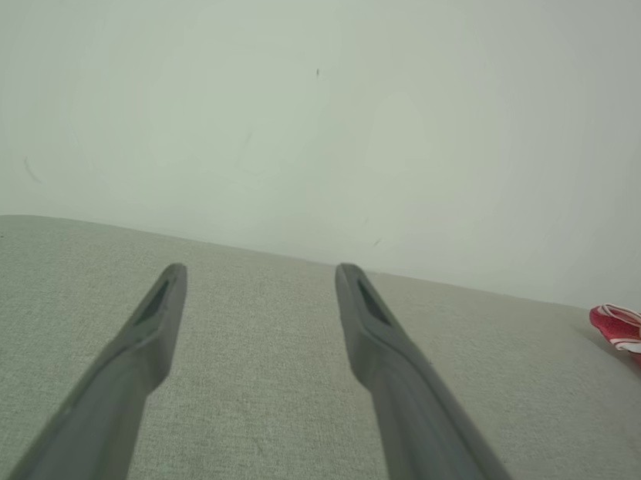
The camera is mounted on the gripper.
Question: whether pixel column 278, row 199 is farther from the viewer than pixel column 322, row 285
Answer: yes

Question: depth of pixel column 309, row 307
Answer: roughly 14.9 inches

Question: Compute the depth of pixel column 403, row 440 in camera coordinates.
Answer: roughly 2.6 inches

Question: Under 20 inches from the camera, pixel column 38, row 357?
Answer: yes

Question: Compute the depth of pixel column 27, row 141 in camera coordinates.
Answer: roughly 18.7 inches

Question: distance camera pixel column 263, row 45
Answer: roughly 19.8 inches

